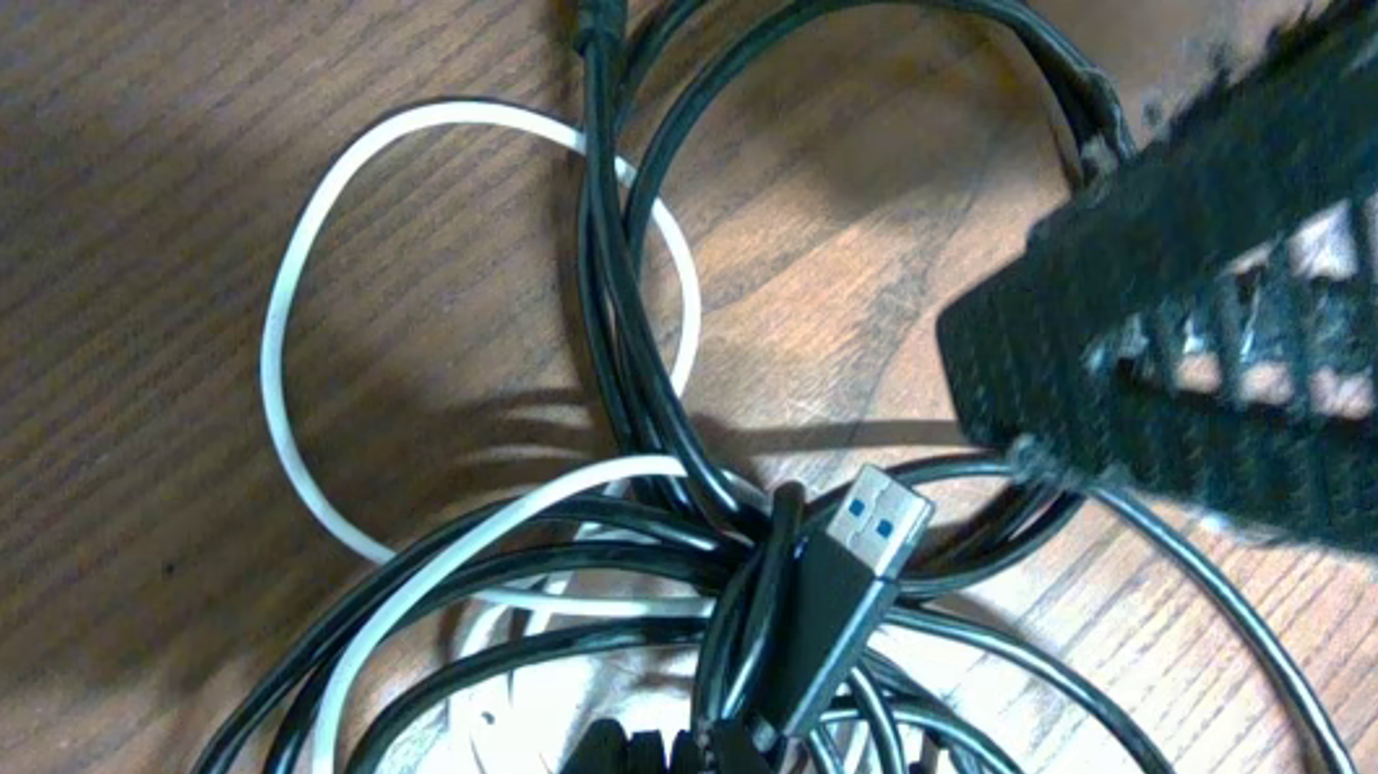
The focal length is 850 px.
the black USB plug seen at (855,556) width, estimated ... 1.3 centimetres
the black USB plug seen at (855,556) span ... 4.3 centimetres
